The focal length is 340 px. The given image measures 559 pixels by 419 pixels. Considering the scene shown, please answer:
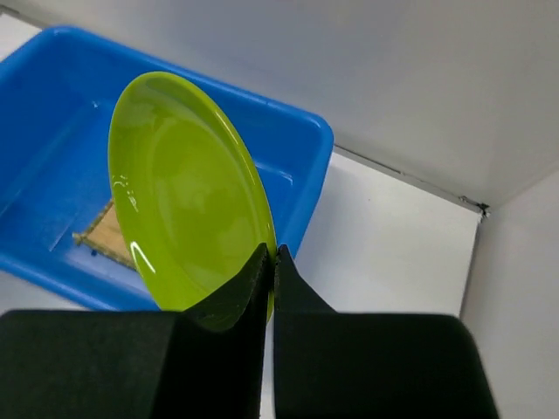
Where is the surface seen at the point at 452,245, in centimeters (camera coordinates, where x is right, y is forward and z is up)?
(29.4, 60.6, -6.9)

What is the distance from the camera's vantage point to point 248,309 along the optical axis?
0.080 metres

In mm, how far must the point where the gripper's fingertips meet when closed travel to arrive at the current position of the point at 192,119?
85

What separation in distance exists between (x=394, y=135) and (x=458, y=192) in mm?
182

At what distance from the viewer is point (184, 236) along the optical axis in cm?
21.4

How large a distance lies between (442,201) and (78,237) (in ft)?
2.061

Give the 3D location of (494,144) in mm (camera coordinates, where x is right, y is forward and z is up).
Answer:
(325, 533, 98)

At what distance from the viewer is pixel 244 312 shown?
0.077 metres

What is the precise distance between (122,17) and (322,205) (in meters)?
0.513

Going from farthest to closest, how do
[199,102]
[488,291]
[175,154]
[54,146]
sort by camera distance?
[54,146] > [488,291] > [175,154] > [199,102]

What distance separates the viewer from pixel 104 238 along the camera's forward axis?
53.7 centimetres

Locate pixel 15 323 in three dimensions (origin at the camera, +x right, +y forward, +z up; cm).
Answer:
(-2.7, 3.3, -1.1)

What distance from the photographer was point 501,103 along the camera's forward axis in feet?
1.534

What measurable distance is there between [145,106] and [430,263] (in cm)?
53.6

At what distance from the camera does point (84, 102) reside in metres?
0.644

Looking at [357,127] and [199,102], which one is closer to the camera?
[199,102]

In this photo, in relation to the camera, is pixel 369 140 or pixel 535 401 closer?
pixel 535 401

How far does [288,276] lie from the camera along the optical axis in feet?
0.343

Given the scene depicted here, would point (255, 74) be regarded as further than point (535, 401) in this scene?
Yes

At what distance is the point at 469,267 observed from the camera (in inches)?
23.33

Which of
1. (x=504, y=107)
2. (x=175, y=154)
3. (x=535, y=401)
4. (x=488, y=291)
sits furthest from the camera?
(x=488, y=291)

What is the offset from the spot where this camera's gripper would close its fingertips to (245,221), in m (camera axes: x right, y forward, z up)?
(-0.016, 0.028, 0.012)

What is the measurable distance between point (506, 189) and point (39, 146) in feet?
2.722

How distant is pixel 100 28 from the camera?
69.0 cm

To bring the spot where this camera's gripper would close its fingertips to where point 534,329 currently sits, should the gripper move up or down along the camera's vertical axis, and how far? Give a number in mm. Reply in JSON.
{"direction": "down", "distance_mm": 135}

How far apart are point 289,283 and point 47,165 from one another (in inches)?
26.03

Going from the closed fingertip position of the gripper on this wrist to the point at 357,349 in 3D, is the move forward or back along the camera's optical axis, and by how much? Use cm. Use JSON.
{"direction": "back", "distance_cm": 11.8}
